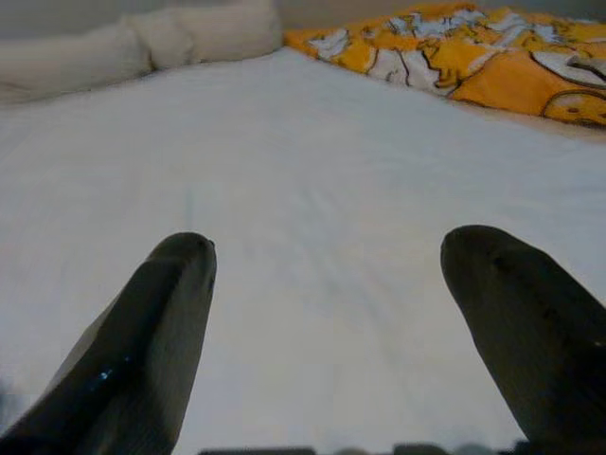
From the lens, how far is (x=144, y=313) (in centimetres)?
6.4

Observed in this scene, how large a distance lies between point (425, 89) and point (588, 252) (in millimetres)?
450

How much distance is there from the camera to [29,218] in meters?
0.495

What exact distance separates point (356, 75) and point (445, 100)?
0.221 metres

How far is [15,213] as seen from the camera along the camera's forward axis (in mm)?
510

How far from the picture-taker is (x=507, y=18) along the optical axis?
0.956m

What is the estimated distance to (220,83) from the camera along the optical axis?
2.825 feet

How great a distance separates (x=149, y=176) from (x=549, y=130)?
569 millimetres

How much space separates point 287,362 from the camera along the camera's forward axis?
0.289 metres

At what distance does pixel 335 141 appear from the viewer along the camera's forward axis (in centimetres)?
57.7

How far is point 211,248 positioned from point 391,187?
389 mm

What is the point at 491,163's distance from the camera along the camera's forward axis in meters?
0.487

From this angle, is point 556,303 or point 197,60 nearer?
point 556,303

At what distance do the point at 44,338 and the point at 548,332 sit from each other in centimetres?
38.5

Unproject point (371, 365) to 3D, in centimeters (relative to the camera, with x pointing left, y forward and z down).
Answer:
(-4.9, 28.1, 10.3)

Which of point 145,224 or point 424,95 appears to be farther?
point 424,95

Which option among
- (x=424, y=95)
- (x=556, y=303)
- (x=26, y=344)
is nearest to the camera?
(x=556, y=303)

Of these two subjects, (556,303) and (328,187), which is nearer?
(556,303)

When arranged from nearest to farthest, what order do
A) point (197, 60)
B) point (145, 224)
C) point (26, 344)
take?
point (26, 344)
point (145, 224)
point (197, 60)

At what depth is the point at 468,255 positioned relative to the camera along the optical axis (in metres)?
0.092

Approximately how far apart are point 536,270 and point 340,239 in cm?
32.2

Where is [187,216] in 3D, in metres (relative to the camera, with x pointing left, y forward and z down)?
(0.139, 0.460, -0.008)

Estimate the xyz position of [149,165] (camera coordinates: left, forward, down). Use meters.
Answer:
(0.233, 0.581, -0.088)
